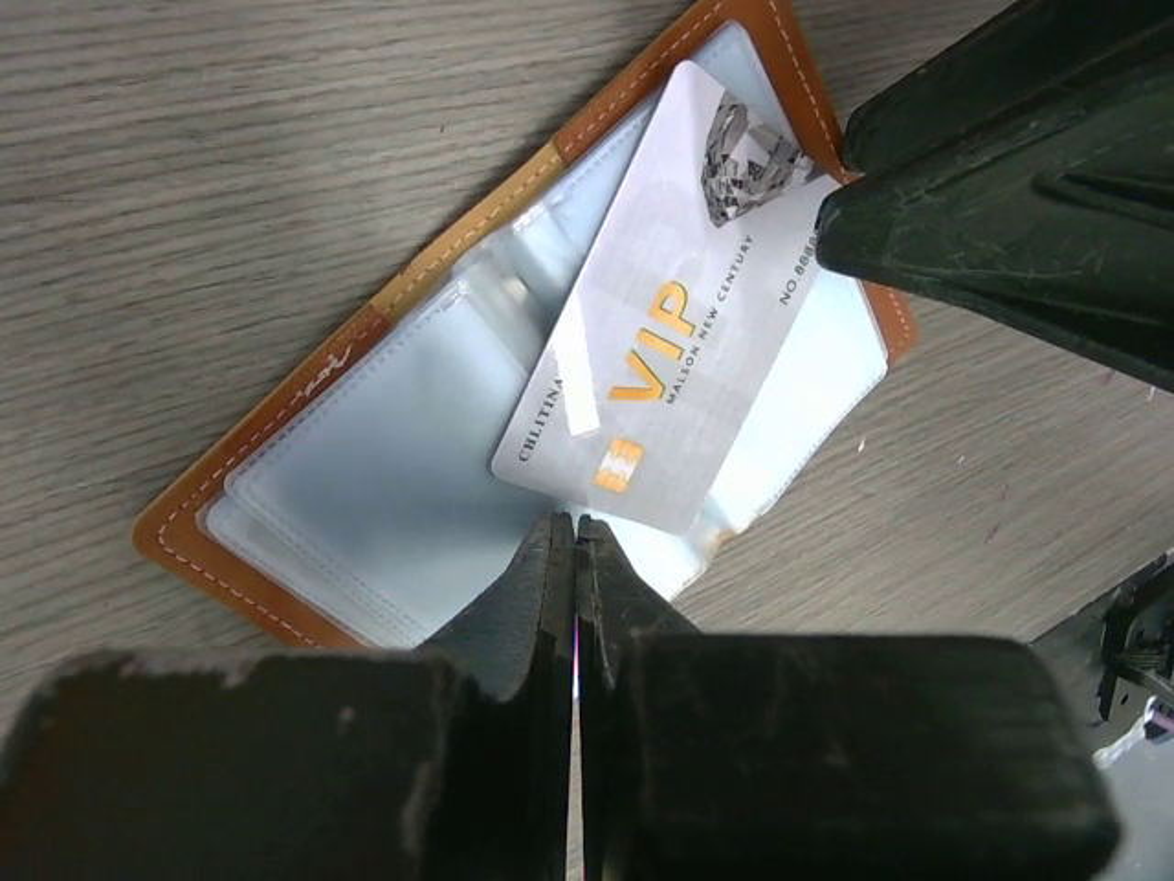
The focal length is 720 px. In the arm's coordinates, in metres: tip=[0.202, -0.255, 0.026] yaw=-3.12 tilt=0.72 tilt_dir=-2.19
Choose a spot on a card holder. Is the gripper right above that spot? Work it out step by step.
Card holder: at (356, 518)
Where the gripper would land: (543, 508)
Gap right in the picture ≈ -0.042 m
Gap up in the picture ≈ 0.010 m
Picture right, in the arm's axes = (cos(yaw), sin(yaw)) = (cos(-3.12), sin(-3.12)) = (-1.000, -0.022)
Picture up, in the arm's axes = (-sin(yaw), cos(yaw)) = (0.022, -1.000)
Move = gap right · picture right + gap up · picture up = -0.042 · (-1.000, -0.022) + 0.010 · (0.022, -1.000) = (0.042, -0.009) m
Goal = tip + move = (0.202, -0.255) + (0.042, -0.009) = (0.244, -0.264) m
Distance to move = √(0.042² + (-0.009)²) = 0.043 m
Lined up (within 0.02 m)? 0.043 ≥ 0.02, so no
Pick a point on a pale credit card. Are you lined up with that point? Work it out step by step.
Pale credit card: at (690, 289)
Where the gripper would land: (543, 508)
Gap right in the picture ≈ 0.027 m
Gap up in the picture ≈ 0.048 m
Picture right, in the arm's axes = (cos(yaw), sin(yaw)) = (cos(-3.12), sin(-3.12)) = (-1.000, -0.022)
Picture up, in the arm's axes = (-sin(yaw), cos(yaw)) = (0.022, -1.000)
Move = gap right · picture right + gap up · picture up = 0.027 · (-1.000, -0.022) + 0.048 · (0.022, -1.000) = (-0.026, -0.049) m
Goal = tip + move = (0.202, -0.255) + (-0.026, -0.049) = (0.176, -0.304) m
Distance to move = √((-0.026)² + (-0.049)²) = 0.055 m
Lined up (within 0.02 m)? 0.055 ≥ 0.02, so no
